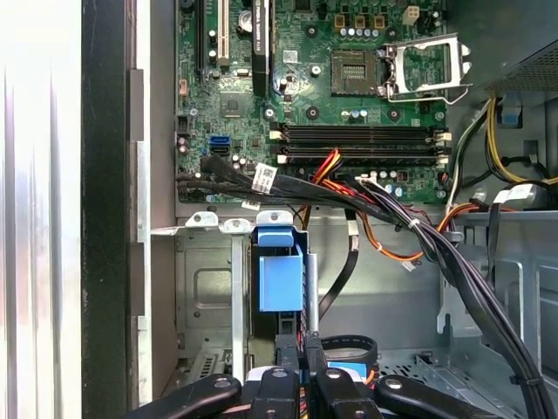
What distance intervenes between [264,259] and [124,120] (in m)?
0.086

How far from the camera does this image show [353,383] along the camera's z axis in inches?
3.93

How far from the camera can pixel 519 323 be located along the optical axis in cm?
23.5

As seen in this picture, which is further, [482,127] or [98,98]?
[482,127]

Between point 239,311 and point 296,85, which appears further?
point 296,85

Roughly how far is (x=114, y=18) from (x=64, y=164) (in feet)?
0.688

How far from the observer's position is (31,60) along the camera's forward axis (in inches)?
12.15

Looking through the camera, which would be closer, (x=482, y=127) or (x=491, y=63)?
(x=491, y=63)

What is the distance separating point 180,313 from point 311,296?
0.177 m

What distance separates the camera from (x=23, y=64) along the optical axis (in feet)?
1.011

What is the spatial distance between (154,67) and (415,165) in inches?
9.06

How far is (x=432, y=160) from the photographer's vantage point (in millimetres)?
299

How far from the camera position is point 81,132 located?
14.3cm

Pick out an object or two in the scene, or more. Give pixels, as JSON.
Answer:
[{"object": "light blue wire connector", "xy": [341, 367]}]

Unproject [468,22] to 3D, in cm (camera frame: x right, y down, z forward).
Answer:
(16.4, -16.3, 29.3)

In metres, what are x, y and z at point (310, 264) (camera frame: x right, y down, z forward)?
(0.017, 0.026, 0.176)

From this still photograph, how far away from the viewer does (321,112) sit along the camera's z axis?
31.0 cm

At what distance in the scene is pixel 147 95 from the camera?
0.152 metres
